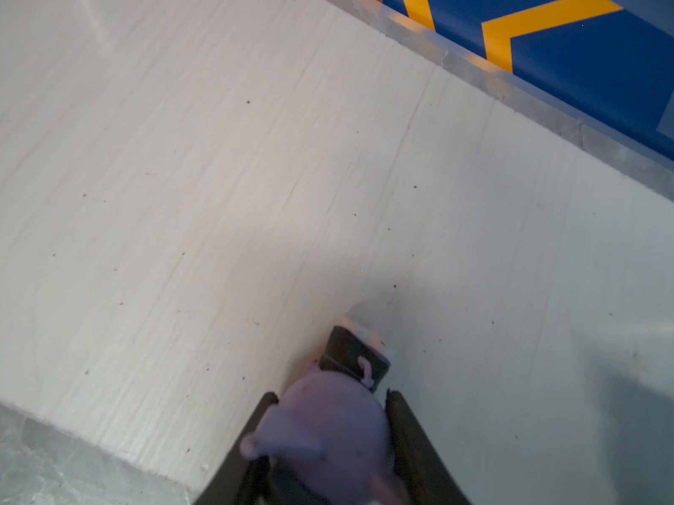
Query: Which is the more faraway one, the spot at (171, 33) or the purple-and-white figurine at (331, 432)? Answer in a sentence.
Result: When the spot at (171, 33) and the purple-and-white figurine at (331, 432) are compared by camera distance, the farther is the spot at (171, 33).
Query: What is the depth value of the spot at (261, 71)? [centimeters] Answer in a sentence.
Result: In this image, the depth of the spot at (261, 71) is roughly 12.6 centimeters.
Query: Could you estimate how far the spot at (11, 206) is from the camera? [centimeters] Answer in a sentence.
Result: The spot at (11, 206) lies at roughly 9.9 centimeters from the camera.
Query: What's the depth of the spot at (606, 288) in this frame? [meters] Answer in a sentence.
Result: From the lens, the spot at (606, 288) is about 0.138 meters away.
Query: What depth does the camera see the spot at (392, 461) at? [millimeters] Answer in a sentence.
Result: The depth of the spot at (392, 461) is 78 millimeters.
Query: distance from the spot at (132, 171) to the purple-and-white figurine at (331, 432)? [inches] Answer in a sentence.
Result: The actual distance between the spot at (132, 171) and the purple-and-white figurine at (331, 432) is close to 4.4 inches.
